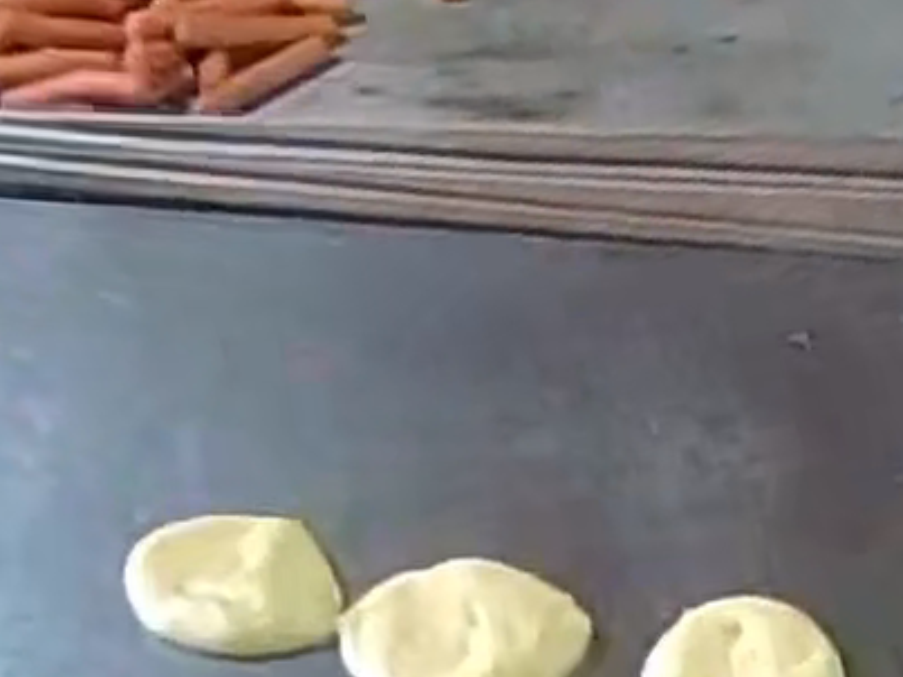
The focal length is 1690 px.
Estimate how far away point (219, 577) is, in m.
0.67
